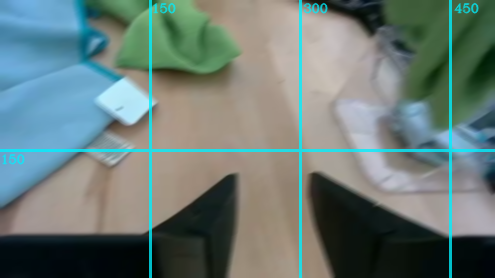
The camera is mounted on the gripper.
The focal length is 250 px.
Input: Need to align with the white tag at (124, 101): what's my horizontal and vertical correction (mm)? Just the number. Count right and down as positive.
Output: (-118, -11)
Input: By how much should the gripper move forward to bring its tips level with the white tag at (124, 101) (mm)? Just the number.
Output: 117
